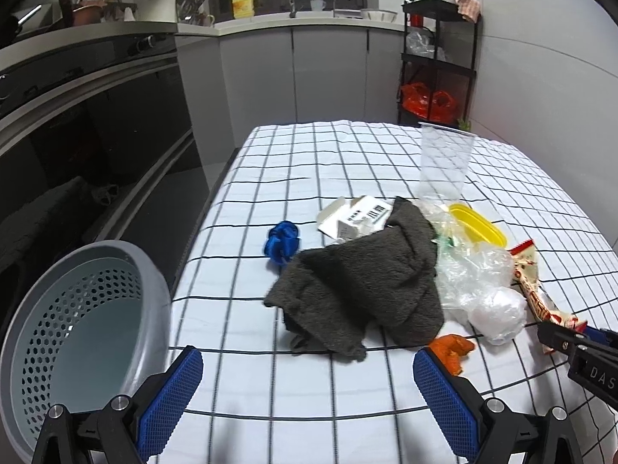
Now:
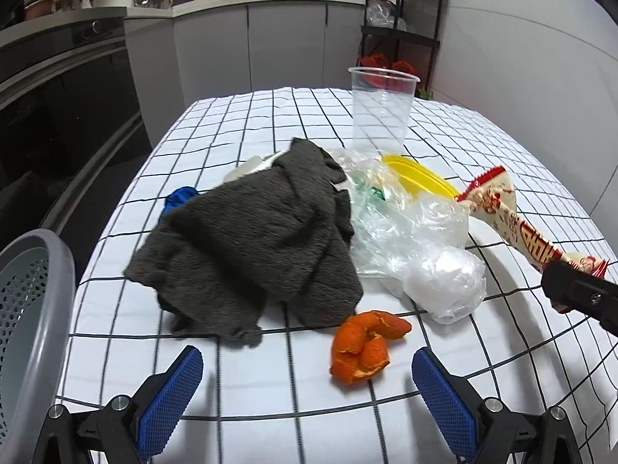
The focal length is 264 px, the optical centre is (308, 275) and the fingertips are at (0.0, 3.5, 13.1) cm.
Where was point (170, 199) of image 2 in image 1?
[274, 231]
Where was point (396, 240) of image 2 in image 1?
[466, 281]
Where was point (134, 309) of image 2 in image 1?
[244, 327]
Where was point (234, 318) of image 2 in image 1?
[348, 339]
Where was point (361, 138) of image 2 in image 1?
[422, 181]
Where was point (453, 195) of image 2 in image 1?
[503, 244]
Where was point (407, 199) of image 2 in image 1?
[471, 247]
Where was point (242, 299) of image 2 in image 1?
[352, 324]
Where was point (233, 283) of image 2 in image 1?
[346, 310]
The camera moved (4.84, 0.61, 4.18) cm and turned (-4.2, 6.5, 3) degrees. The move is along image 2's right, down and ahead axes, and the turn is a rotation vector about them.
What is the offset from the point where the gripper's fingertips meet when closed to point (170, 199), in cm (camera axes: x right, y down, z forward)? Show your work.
Match in image 1: (274, 231)
Lens distortion: too large to triangulate
Depth by eye ≈ 17.3 cm
Right of the camera ≈ -10.4 cm
Down from the camera ≈ -5.7 cm
Offset = (right, down, depth) - fingertips = (-10.4, -5.7, 17.3) - (0.0, 3.5, 13.1) = (-10.4, -9.2, 4.2) cm
Would closing now pinch that exact spot? no
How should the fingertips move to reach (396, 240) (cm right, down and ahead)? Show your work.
Match in image 1: (466, 281)
Lens distortion: too large to triangulate
Depth by eye ≈ 14.6 cm
Right of the camera ≈ 5.1 cm
Down from the camera ≈ -2.0 cm
Offset = (right, down, depth) - fingertips = (5.1, -2.0, 14.6) - (0.0, 3.5, 13.1) = (5.1, -5.5, 1.5) cm
Would closing now pinch that exact spot? no
